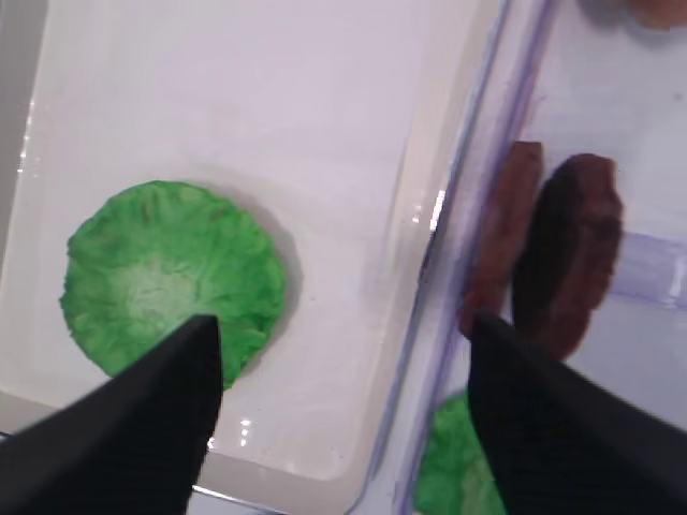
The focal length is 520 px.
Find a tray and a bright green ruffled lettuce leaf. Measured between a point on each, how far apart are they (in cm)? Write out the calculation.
Tray: at (325, 128), depth ≈ 28.7 cm
Bright green ruffled lettuce leaf: at (167, 252), depth ≈ 28.3 cm
Offset in the image plane ≈ 10.9 cm
Depth offset = 28.7 − 28.3 = 0.4 cm
Total distance = √(offset in the image plane² + depth offset²) = √(10.9² + 0.4²) = 10.9 cm
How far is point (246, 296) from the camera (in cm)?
27.9
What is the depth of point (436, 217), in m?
0.287
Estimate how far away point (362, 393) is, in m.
0.301
